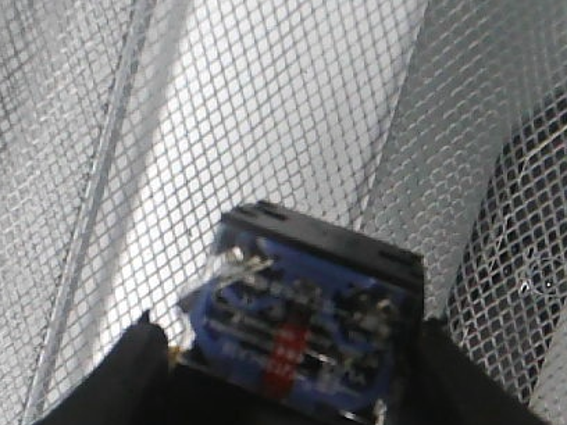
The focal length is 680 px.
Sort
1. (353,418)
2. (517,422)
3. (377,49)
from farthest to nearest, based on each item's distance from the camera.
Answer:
(377,49) → (353,418) → (517,422)

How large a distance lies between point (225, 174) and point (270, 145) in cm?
2.1

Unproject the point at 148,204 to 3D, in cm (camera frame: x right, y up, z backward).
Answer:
(-5.3, 0.3, -26.8)

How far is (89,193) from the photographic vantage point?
269 mm

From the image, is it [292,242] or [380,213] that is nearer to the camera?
[292,242]

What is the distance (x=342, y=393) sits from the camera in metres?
0.104

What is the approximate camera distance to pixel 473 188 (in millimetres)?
262

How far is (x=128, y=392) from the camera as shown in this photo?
9.1 centimetres

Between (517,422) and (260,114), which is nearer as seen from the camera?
(517,422)

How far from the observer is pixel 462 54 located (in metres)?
0.261

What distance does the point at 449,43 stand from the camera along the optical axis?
26.1cm

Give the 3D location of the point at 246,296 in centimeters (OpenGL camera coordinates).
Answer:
(-0.6, -1.3, -10.6)

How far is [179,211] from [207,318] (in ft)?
0.539

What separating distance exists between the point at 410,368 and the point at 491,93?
0.182 m

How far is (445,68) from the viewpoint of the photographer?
0.859 ft

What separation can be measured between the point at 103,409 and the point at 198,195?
185 mm

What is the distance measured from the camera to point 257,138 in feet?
0.868

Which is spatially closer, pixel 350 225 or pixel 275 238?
pixel 275 238

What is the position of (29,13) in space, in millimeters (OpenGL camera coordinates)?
(-97, 76, -262)

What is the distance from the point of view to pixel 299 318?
105mm

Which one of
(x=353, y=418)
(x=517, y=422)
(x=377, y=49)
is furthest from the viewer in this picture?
(x=377, y=49)

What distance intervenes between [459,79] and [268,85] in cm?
7.3
